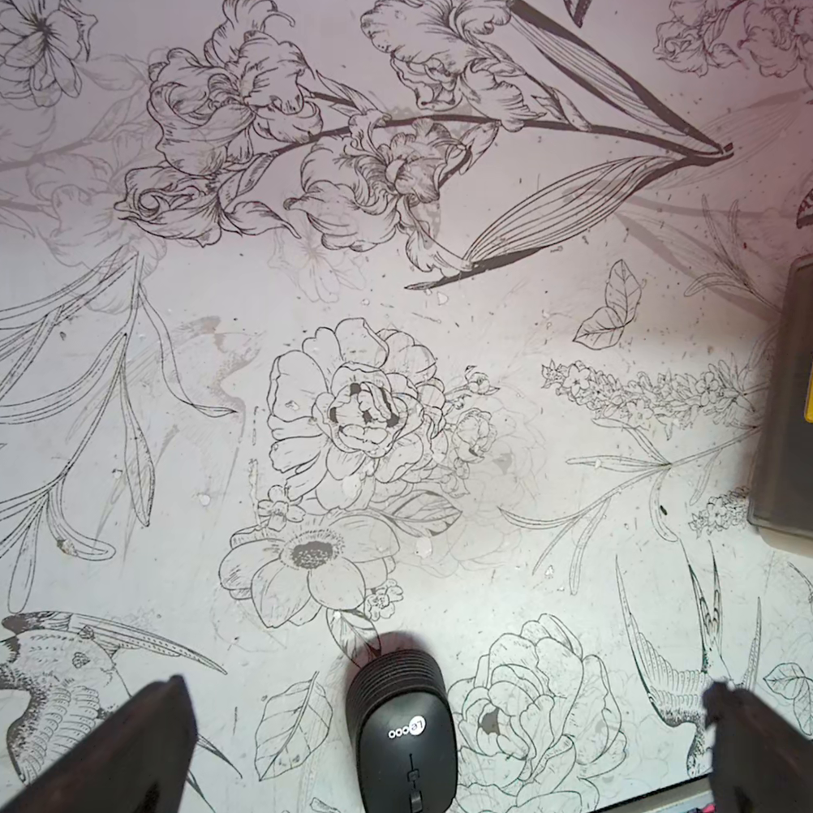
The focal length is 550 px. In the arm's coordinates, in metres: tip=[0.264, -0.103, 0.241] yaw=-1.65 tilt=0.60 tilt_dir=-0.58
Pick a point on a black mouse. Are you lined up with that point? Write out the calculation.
Black mouse: pixel (397, 707)
Where the gripper would land if it went straight down: (326, 521)
Error right in the picture ≈ 0.035 m
Error up in the picture ≈ -0.092 m
Picture right, in the arm's axes = (cos(yaw), sin(yaw)) = (cos(-1.65), sin(-1.65)) = (-0.079, -0.997)
Picture up, in the arm's axes = (-sin(yaw), cos(yaw)) = (0.997, -0.079)
Move = error right × picture right + error up × picture up = 0.035 × (-0.079, -0.997) + (-0.092) × (0.997, -0.079) = (-0.094, -0.028) m
New position = tip + move = (0.264, -0.103) + (-0.094, -0.028) = (0.170, -0.131) m
Length of the move = √((-0.094)² + (-0.028)²) = 0.098 m
Lined up (within 0.02 m)? 0.098 ≥ 0.02, so no
